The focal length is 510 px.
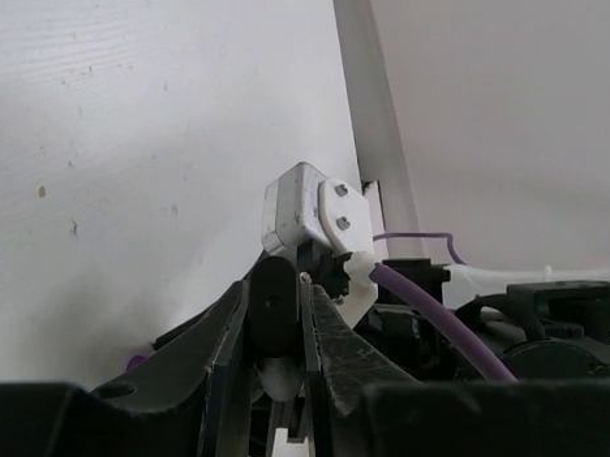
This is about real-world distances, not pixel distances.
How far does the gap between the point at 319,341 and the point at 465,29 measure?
787 millimetres

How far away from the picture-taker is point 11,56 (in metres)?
0.237

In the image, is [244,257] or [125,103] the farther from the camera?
[244,257]

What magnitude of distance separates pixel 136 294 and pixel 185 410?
0.266 metres

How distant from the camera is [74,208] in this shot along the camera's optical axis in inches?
10.59

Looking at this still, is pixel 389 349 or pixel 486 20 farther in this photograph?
pixel 486 20

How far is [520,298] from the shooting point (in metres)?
0.274

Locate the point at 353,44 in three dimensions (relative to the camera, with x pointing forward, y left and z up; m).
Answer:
(0.801, -0.076, 0.287)

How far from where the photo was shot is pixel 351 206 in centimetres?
22.3

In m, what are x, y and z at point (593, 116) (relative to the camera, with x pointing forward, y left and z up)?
(0.805, -0.454, 0.176)

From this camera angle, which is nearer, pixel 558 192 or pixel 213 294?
pixel 213 294

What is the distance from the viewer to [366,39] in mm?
800

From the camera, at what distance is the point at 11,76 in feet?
0.775

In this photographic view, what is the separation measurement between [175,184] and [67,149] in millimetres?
94

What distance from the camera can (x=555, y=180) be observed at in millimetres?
852

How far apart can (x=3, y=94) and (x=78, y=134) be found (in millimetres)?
46

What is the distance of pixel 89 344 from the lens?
0.895 ft

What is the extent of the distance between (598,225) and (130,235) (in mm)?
831

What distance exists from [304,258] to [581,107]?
2.516ft

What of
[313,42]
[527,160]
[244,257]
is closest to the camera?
[244,257]

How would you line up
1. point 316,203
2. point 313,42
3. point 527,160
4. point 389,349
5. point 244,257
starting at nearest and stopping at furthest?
point 316,203 < point 389,349 < point 244,257 < point 313,42 < point 527,160

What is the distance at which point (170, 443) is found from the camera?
0.165 ft

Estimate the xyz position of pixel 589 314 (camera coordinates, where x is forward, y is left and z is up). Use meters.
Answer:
(0.267, -0.150, -0.045)
